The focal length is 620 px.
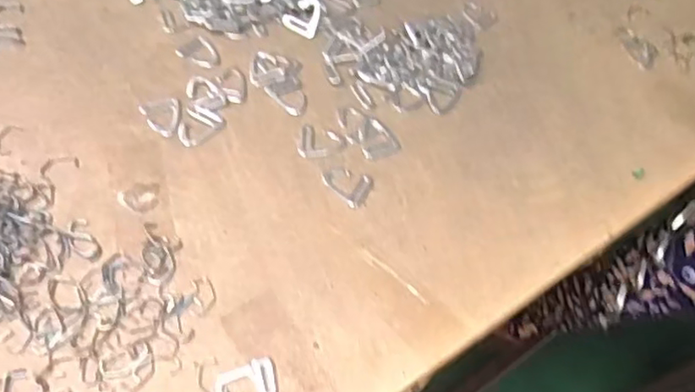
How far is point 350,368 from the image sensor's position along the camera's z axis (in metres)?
0.466

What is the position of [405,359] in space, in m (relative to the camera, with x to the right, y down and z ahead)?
(0.044, 0.124, 0.475)

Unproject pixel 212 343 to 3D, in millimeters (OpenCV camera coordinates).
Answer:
(-101, 110, 464)

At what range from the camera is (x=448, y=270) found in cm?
52.2

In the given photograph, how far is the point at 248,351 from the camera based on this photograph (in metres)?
0.463

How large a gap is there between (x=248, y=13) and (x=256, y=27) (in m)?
0.025

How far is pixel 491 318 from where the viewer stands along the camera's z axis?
1.633ft

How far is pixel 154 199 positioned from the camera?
530mm

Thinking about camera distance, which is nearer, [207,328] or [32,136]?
[207,328]

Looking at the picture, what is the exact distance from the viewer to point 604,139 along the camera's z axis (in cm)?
62.2

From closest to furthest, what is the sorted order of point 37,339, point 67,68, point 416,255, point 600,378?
point 37,339 < point 416,255 < point 67,68 < point 600,378

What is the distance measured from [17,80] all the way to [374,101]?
13.93 inches

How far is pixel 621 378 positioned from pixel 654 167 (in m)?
0.872

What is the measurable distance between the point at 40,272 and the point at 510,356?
97.8 centimetres

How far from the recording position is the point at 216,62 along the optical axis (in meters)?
0.637

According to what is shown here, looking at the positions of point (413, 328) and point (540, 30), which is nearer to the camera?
point (413, 328)

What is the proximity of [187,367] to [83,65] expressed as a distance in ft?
1.127

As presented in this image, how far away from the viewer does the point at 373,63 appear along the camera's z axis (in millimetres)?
641

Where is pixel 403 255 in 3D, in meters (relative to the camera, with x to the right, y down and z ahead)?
(0.047, 0.050, 0.525)

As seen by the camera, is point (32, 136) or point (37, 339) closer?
point (37, 339)

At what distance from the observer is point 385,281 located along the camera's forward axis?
51.0cm

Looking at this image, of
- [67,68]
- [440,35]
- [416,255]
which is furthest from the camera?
[440,35]

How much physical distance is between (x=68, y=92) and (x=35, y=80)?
0.039m
